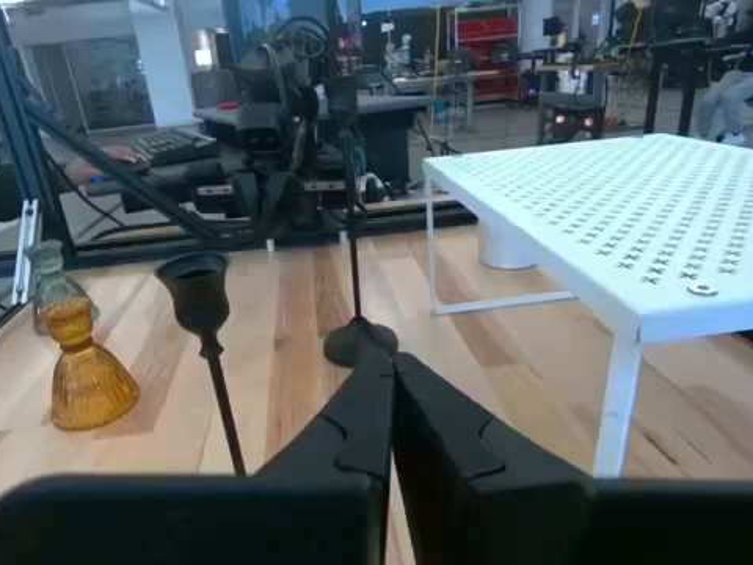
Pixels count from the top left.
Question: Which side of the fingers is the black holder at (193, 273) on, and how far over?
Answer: Left 74 mm

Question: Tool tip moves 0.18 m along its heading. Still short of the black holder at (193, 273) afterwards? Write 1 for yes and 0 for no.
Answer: 0

